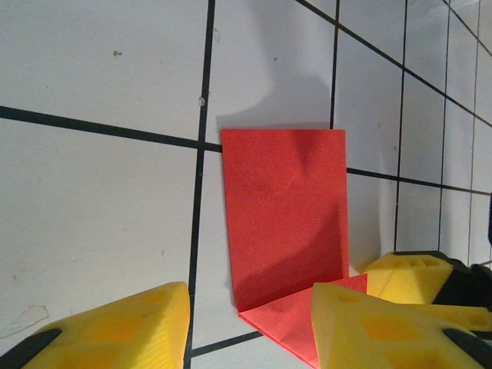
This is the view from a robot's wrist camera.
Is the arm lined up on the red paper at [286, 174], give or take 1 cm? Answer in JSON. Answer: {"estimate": false}
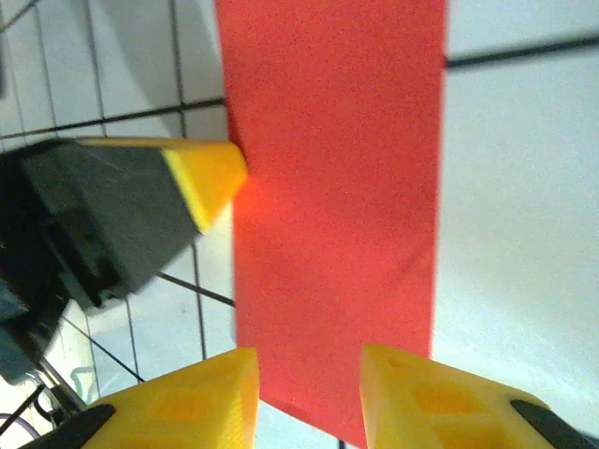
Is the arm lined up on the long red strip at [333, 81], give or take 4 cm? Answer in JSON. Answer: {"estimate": false}
